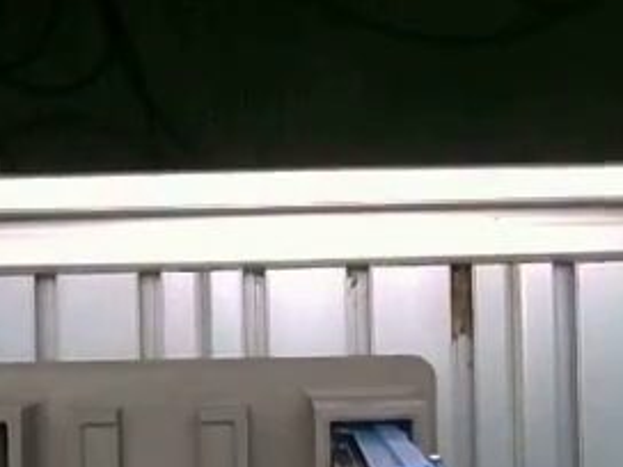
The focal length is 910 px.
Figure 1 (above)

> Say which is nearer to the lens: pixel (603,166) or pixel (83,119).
pixel (603,166)
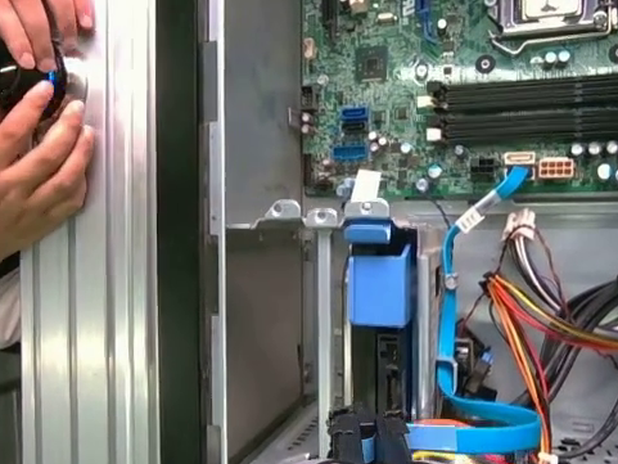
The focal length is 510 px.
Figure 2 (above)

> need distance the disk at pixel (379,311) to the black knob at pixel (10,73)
approx. 36.9cm
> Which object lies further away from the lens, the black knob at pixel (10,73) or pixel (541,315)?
the black knob at pixel (10,73)
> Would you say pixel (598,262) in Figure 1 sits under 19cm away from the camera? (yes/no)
no
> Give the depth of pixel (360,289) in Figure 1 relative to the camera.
approx. 35.1cm
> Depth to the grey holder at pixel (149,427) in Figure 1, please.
approx. 33.4cm
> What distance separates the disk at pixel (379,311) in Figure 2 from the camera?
approx. 19.4cm
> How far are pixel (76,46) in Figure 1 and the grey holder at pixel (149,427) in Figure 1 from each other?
approx. 95.5cm
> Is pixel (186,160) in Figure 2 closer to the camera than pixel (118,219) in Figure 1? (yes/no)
yes
